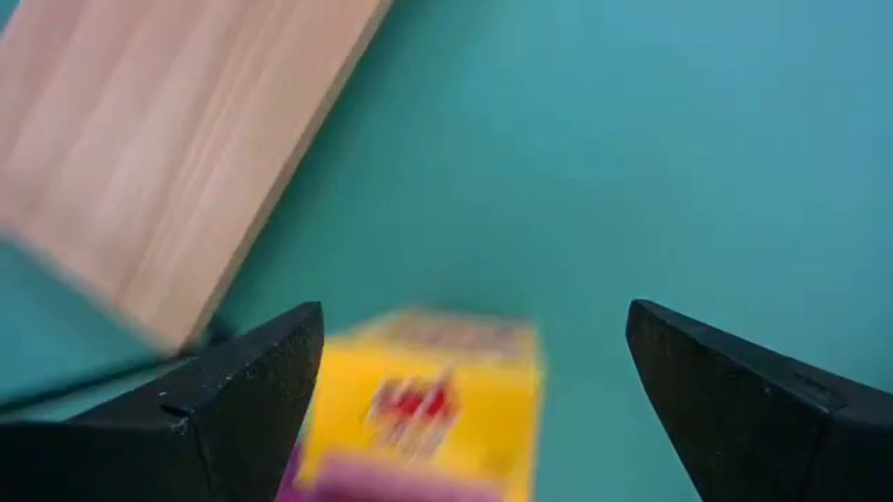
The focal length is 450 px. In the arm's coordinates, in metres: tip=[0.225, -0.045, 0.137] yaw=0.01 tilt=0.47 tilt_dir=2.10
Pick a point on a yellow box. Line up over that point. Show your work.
Yellow box: pixel (417, 405)
Where the gripper would land: (528, 296)
Error right in the image ≈ -0.023 m
Error up in the image ≈ -0.024 m
Image right, in the arm's axes = (cos(yaw), sin(yaw)) = (cos(0.01), sin(0.01)) = (1.000, 0.010)
Image up, in the arm's axes = (-sin(yaw), cos(yaw)) = (-0.010, 1.000)
Move = error right · image right + error up · image up = -0.023 · (1.000, 0.010) + (-0.024) · (-0.010, 1.000) = (-0.023, -0.024) m
Goal = tip + move = (0.225, -0.045) + (-0.023, -0.024) = (0.202, -0.069) m
Distance to move = √((-0.023)² + (-0.024)²) = 0.033 m
Lined up to begin with (within 0.02 m)? 0.033 ≥ 0.02, so no
